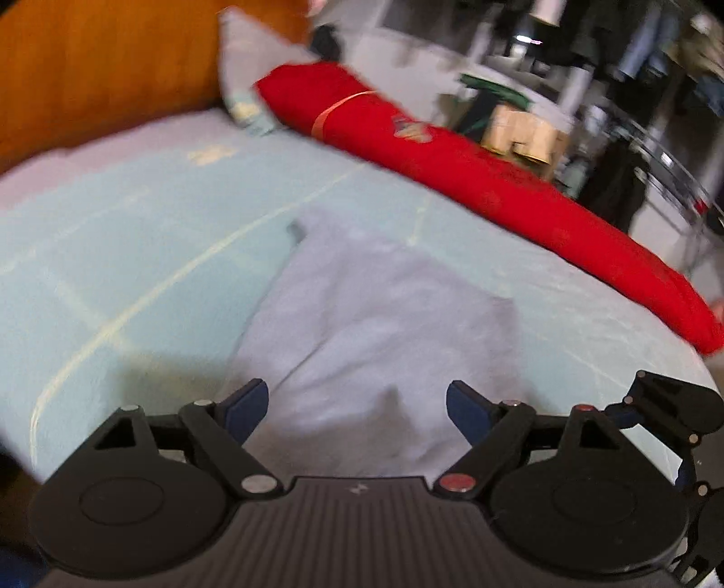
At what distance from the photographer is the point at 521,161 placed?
1608 millimetres

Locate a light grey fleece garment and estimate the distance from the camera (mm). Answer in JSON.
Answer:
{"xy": [385, 326], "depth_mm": 257}

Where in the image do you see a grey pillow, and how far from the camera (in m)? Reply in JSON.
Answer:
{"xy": [254, 77], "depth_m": 0.707}

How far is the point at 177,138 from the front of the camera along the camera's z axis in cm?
53.9

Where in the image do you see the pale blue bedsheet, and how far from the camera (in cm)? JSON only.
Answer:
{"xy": [136, 253], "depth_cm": 26.4}

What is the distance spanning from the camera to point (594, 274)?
2.349 ft

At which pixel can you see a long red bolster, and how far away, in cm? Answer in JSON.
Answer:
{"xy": [475, 181], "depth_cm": 70.0}

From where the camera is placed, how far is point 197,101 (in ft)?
2.349

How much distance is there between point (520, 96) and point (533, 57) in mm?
831

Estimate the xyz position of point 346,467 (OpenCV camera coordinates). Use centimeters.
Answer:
(-0.6, 8.2, 15.7)

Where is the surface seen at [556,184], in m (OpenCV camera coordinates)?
(1.265, -0.773, 1.782)

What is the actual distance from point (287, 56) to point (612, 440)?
44.81 inches

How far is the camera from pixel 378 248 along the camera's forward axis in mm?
363

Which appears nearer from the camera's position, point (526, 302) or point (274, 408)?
point (274, 408)

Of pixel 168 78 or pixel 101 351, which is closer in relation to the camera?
pixel 101 351

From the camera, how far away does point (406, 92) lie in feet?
6.805

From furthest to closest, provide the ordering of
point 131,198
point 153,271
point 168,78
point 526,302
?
point 168,78 → point 526,302 → point 131,198 → point 153,271

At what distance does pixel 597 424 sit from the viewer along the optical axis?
0.071 m

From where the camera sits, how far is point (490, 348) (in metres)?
0.300

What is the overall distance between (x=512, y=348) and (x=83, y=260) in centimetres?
42.4

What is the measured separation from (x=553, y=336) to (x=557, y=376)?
8.7 centimetres
